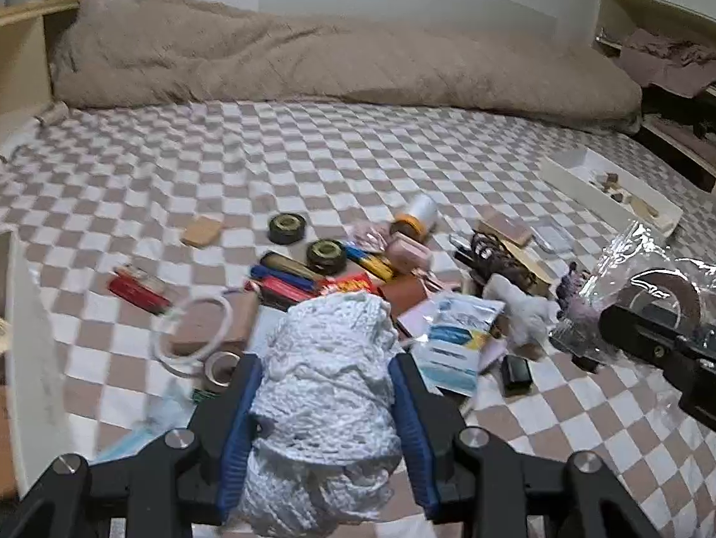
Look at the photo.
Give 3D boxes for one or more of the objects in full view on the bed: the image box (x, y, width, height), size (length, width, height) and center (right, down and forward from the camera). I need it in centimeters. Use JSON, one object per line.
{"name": "white cable", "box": [152, 295, 81, 79], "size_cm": [7.8, 7.6, 1.5], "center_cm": [-14.8, 5.8, 32.2]}

